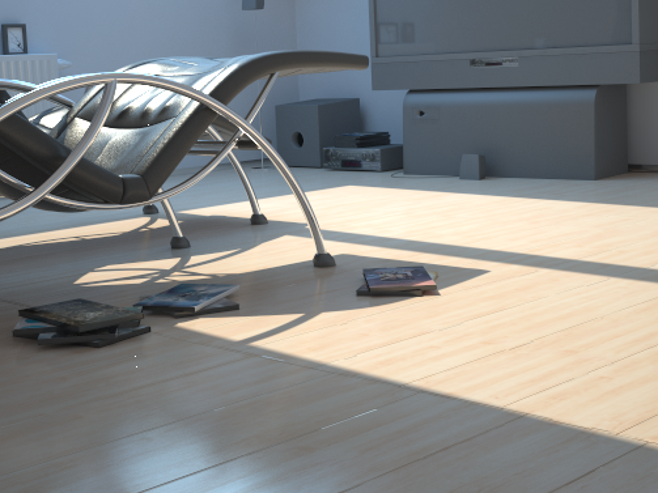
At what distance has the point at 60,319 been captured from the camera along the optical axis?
9.51 ft

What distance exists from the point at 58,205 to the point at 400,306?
1063mm

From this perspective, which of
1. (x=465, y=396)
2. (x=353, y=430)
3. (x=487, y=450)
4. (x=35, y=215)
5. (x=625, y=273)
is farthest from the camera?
(x=35, y=215)

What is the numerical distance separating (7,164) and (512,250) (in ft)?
5.70

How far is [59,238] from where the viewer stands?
188 inches

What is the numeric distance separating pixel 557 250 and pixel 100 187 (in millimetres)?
1602

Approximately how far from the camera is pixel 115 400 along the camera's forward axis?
7.81 ft

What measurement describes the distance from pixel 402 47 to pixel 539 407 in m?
4.75

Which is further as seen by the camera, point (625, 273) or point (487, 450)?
point (625, 273)

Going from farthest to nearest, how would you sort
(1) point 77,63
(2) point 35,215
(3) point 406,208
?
(1) point 77,63
(2) point 35,215
(3) point 406,208

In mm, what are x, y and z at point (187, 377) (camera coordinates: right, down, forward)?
(-308, 284, 2540)

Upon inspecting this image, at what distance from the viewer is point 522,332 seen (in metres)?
2.82

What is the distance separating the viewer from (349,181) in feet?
21.5

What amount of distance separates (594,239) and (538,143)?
215cm

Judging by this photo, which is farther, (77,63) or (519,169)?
(77,63)

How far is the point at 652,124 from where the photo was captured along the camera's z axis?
6285 mm

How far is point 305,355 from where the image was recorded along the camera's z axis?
269 centimetres

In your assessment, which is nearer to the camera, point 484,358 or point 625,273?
point 484,358

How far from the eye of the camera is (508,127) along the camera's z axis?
632cm

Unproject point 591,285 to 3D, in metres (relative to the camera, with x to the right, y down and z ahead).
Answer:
(0.75, 0.11, 3.35)

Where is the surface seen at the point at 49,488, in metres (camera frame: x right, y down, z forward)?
(-0.45, 0.39, 1.90)

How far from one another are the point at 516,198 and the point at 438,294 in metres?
2.25

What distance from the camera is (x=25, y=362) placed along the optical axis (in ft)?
8.93
